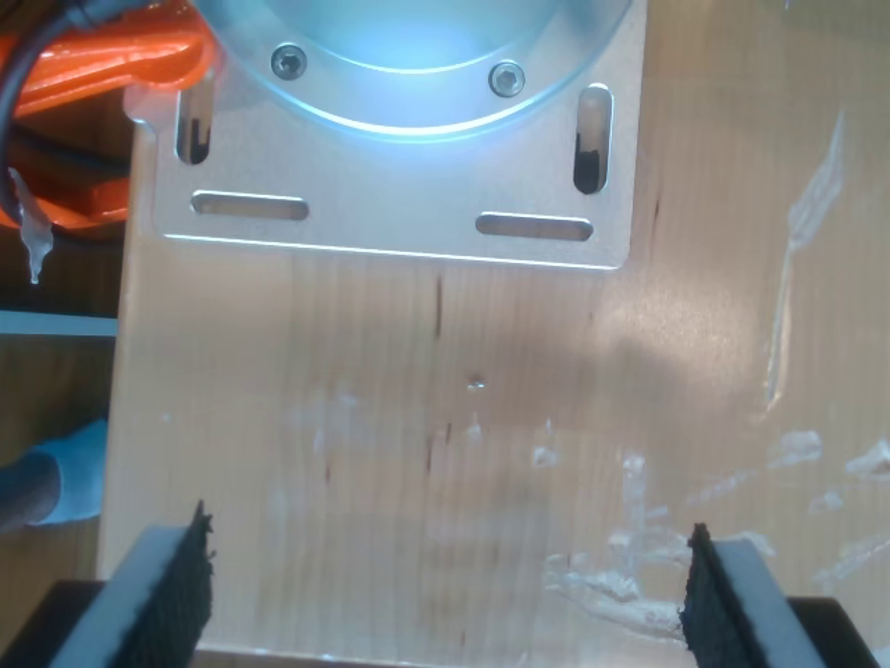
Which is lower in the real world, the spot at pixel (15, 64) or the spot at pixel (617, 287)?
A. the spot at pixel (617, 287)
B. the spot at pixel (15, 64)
A
